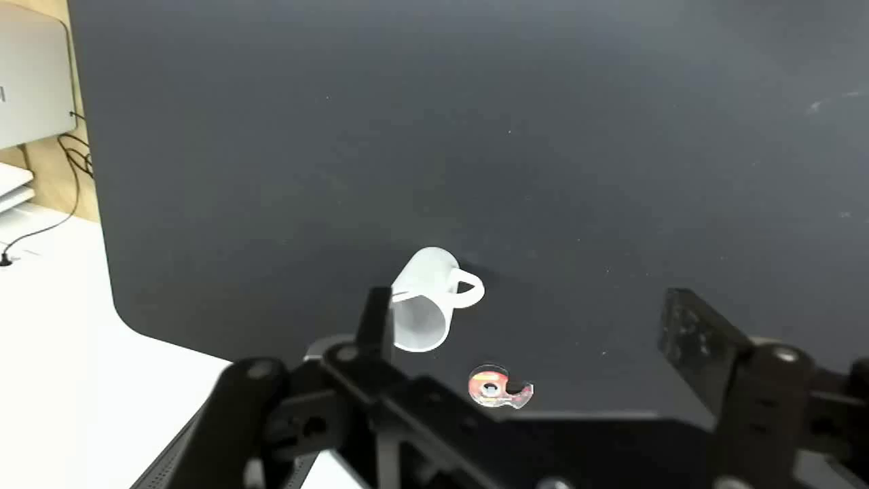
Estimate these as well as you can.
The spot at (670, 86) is 0.0 cm above the table.
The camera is 58.7 cm above the table.
